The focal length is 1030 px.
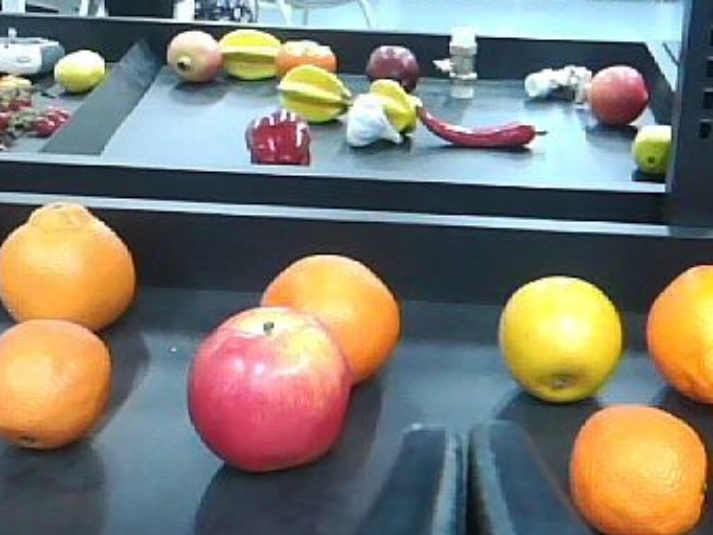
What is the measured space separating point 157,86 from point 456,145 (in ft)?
1.606

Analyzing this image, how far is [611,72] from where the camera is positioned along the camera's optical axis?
51.31 inches

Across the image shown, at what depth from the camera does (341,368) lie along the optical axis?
0.608 meters

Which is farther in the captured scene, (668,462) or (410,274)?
(410,274)

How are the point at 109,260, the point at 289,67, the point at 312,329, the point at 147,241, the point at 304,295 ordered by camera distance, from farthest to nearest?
1. the point at 289,67
2. the point at 147,241
3. the point at 109,260
4. the point at 304,295
5. the point at 312,329

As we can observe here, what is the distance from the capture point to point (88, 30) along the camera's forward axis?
161.1 cm

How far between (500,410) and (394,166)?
0.535m

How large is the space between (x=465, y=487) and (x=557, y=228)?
0.721m

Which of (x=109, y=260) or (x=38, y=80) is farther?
(x=38, y=80)

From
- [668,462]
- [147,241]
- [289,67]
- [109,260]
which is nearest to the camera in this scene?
[668,462]

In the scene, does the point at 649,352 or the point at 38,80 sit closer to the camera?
the point at 649,352

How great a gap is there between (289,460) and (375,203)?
14.34 inches

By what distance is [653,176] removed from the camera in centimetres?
114.0

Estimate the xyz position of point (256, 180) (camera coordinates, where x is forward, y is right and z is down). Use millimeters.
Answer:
(929, -88, -77)

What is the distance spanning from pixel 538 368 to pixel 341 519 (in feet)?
0.548

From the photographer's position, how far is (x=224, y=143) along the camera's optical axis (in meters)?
1.255

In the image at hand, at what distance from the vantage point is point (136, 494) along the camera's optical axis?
60.2cm

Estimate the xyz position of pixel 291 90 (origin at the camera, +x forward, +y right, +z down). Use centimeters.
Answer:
(131.8, -8.1, -22.3)

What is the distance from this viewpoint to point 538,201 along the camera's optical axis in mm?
900

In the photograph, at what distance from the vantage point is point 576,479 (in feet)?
1.791

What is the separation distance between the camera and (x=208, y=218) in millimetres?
837

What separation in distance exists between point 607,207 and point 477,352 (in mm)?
216

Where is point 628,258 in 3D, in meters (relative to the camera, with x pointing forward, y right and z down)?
(0.802, 0.214, -0.007)
